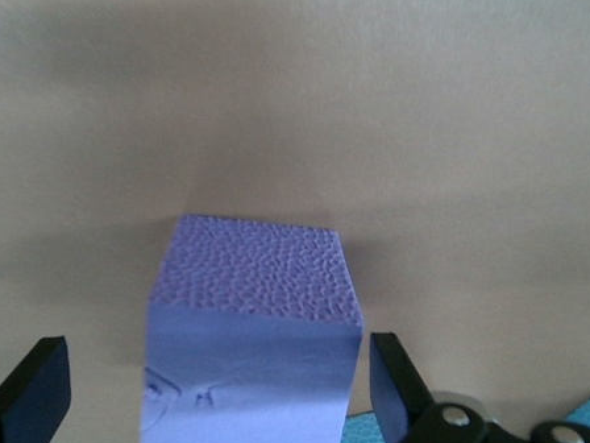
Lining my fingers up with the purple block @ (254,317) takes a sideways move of 1.1 cm right.
